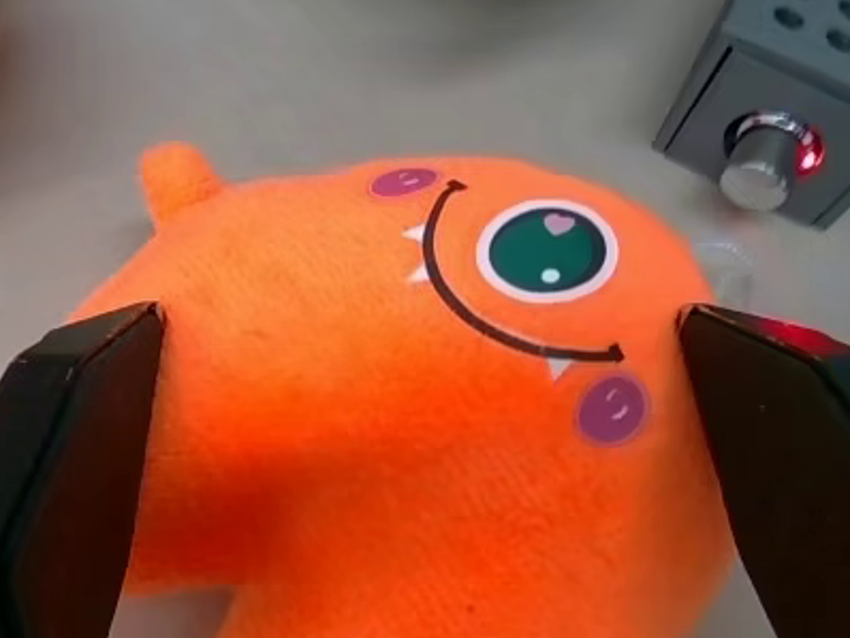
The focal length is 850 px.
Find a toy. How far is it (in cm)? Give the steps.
Pixel: (426, 438)
Edge pixels: (145, 467), (709, 469)
Apparent size = √((709 - 145)² + (469 - 467)²) = 564 px
Actual size ≈ 6.6 cm
Depth = focal length · actual size / apparent size = 850 · 6.6 / 564 = 9.9 cm
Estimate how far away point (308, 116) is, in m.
0.17
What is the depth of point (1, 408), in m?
0.07
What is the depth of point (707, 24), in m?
0.20
